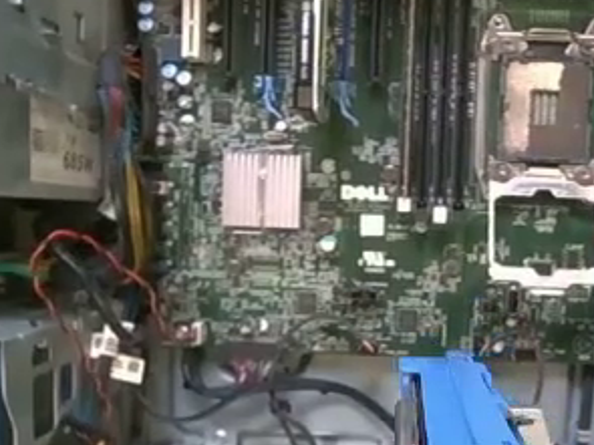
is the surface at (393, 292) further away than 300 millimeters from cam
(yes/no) yes
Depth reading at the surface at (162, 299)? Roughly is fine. approx. 469 millimeters
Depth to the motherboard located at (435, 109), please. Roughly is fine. approx. 447 millimeters
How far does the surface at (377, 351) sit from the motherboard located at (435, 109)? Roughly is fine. approx. 142 millimeters
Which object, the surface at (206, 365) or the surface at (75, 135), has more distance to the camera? the surface at (206, 365)
